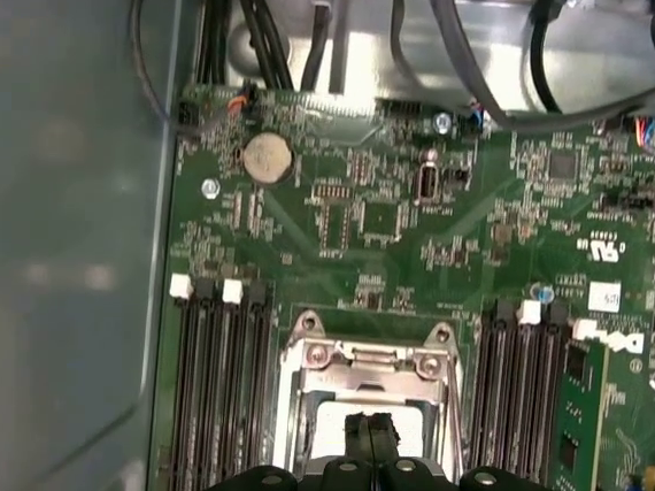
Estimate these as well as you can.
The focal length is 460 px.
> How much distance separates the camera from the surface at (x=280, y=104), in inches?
7.6 inches.
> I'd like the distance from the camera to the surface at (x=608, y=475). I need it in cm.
18.6 centimetres.
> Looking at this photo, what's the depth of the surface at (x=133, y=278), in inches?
6.8 inches.
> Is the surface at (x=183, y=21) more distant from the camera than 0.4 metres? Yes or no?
No.
